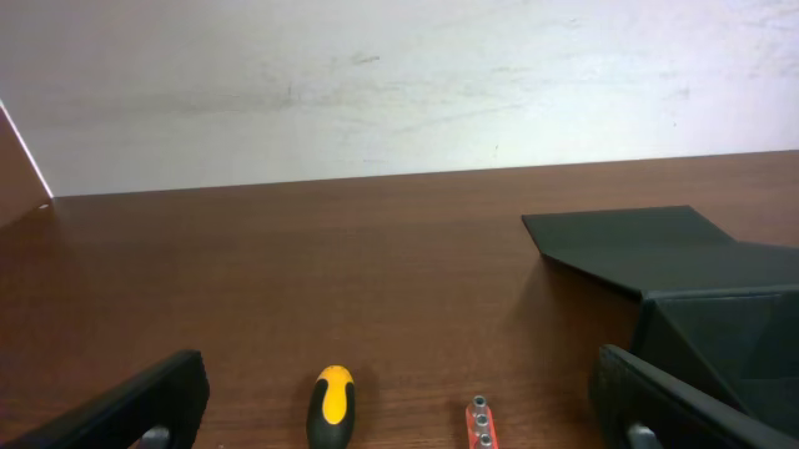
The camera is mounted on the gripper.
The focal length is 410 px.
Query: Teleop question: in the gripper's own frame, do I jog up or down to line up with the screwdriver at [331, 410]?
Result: down
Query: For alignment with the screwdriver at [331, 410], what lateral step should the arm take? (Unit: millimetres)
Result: 41 to the left
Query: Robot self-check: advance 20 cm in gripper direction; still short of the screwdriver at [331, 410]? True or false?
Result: false
